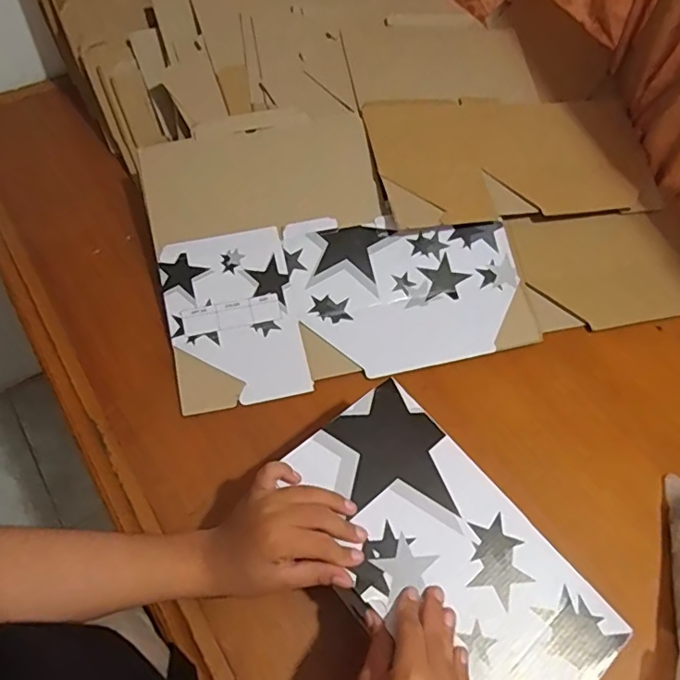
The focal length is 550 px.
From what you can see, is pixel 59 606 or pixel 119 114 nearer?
pixel 59 606

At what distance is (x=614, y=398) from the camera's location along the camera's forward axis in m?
0.633

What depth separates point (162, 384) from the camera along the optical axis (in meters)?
0.596

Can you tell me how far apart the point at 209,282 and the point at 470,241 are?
32.0 centimetres

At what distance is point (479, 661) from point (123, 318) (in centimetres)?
50.8

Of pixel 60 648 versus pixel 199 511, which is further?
pixel 199 511

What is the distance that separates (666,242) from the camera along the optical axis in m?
0.737

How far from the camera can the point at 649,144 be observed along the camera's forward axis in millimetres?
774

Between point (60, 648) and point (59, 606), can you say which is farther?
point (60, 648)

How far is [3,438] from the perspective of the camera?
134.0cm

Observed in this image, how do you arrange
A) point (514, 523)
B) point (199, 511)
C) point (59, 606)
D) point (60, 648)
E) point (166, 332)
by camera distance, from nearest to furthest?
1. point (59, 606)
2. point (60, 648)
3. point (514, 523)
4. point (199, 511)
5. point (166, 332)

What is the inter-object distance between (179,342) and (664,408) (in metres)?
0.564

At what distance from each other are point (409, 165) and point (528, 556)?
18.23 inches

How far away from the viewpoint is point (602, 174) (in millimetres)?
742

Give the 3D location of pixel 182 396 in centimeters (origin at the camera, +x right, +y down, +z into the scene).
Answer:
(-16.9, 6.1, 59.0)

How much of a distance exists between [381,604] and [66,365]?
0.432 meters

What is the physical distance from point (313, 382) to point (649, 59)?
62.6 centimetres

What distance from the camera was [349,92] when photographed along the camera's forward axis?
0.712 metres

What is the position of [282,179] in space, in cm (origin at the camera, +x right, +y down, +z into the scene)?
(-7.1, -19.7, 67.5)

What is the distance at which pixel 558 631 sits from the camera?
418mm

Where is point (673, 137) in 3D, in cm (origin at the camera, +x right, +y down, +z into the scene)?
(45.0, -27.3, 73.3)

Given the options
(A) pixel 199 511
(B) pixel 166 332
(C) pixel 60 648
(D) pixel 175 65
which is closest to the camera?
(C) pixel 60 648

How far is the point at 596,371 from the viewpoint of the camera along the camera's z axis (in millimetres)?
649
